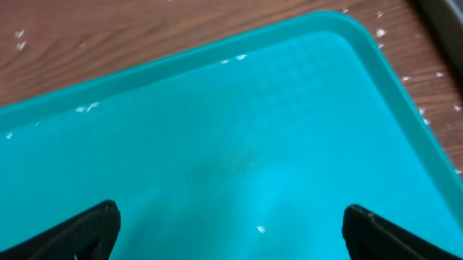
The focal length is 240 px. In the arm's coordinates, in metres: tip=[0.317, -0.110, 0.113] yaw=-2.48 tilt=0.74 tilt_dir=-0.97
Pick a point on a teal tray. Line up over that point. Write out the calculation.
Teal tray: at (239, 137)
Going straight down, the gripper lands at: (223, 205)
Gap right in the picture ≈ 0.014 m
Gap up in the picture ≈ 0.062 m
Picture right, in the arm's axes = (cos(yaw), sin(yaw)) = (cos(-2.48), sin(-2.48)) = (-0.789, -0.614)
Picture up, in the arm's axes = (-sin(yaw), cos(yaw)) = (0.614, -0.789)
Move = gap right × picture right + gap up × picture up = 0.014 × (-0.789, -0.614) + 0.062 × (0.614, -0.789) = (0.027, -0.058) m
Target = tip + move = (0.317, -0.110) + (0.027, -0.058) = (0.344, -0.168) m
Distance to move = √(0.027² + (-0.058)²) = 0.064 m
Lined up already (within 0.02 m)? 0.064 ≥ 0.02, so no
